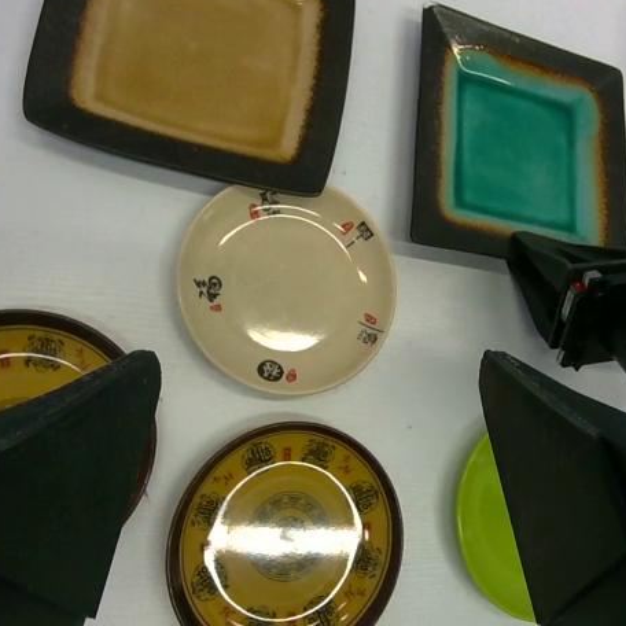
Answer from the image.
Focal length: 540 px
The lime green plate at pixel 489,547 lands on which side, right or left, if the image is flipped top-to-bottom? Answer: Right
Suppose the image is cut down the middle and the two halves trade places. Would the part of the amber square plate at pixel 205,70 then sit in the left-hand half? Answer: No
